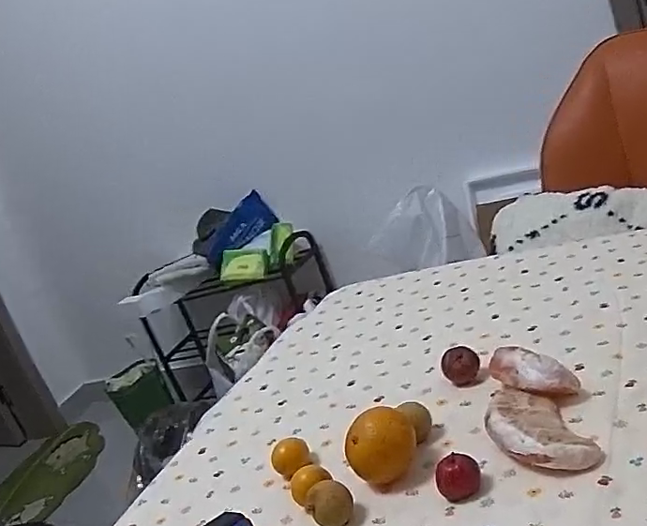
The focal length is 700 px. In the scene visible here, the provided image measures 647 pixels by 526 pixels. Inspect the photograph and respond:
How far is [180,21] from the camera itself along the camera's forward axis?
6.884 feet

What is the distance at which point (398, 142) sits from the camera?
1.972m

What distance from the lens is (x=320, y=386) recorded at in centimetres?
54.1

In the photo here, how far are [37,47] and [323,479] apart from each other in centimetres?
244.0

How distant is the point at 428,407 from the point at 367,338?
15.3cm

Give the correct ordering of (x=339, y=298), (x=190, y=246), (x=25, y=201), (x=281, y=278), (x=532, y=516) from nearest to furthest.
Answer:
(x=532, y=516) < (x=339, y=298) < (x=281, y=278) < (x=190, y=246) < (x=25, y=201)

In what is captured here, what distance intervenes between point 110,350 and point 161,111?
1.053 m

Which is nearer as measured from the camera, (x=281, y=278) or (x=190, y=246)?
(x=281, y=278)

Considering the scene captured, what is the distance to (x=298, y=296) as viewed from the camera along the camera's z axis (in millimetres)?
2038

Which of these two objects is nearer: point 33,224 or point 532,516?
point 532,516

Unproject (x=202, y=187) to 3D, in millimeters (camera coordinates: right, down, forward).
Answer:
(-406, -251, 2296)

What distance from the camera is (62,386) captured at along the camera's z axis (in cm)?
288.1

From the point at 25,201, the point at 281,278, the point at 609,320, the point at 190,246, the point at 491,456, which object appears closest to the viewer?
the point at 491,456

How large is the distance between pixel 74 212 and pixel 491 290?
2282 millimetres

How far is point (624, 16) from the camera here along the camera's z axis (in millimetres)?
1576

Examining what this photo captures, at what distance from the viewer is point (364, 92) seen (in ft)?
6.423

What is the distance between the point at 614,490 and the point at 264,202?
1964mm

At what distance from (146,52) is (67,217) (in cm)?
75.7

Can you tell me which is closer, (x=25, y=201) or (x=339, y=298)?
(x=339, y=298)

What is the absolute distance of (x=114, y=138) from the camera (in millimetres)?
2370

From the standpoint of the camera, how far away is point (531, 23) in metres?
1.696

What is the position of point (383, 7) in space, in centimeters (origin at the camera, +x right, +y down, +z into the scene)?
(13.7, -70.3, 184.0)

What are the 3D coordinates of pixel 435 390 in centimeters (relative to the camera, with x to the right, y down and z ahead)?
(7.6, 8.6, 46.7)
